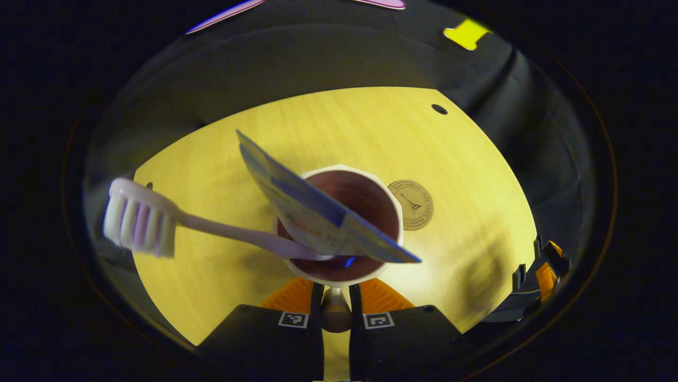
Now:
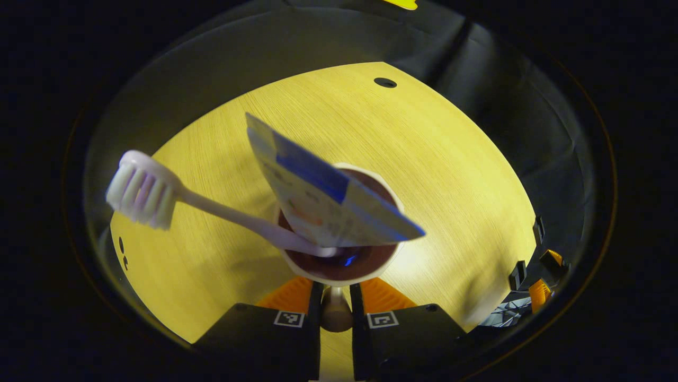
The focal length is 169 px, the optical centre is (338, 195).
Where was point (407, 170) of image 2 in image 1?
[454, 173]
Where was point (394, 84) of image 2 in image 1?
[444, 111]
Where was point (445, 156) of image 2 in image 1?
[477, 170]
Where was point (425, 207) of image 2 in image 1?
[463, 199]
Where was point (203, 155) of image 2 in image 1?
[298, 126]
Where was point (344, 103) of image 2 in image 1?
[414, 119]
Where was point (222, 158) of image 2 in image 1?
[321, 133]
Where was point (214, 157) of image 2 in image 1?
[312, 131]
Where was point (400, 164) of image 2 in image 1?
[450, 169]
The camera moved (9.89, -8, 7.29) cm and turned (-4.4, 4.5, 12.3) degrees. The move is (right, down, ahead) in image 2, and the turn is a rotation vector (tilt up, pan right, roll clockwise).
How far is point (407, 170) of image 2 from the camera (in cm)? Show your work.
Match in image 1: (454, 173)
Lens distortion: too large to triangulate
Estimated depth ≈ 22.8 cm
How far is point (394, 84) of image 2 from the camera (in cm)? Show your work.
Match in image 1: (444, 111)
Lens distortion: too large to triangulate
Estimated depth ≈ 31.4 cm
